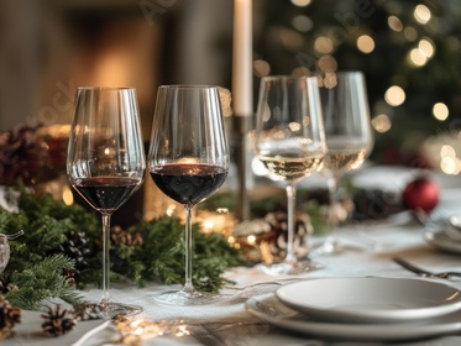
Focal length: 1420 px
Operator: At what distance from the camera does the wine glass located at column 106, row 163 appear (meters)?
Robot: 1.43 metres
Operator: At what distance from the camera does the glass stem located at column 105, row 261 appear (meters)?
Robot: 1.44 metres
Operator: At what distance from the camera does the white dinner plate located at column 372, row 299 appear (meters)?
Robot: 1.38 metres
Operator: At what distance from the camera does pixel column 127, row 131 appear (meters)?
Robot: 1.42 metres
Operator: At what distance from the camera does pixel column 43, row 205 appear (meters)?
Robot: 1.65 metres
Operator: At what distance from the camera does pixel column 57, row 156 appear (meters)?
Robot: 1.80 metres
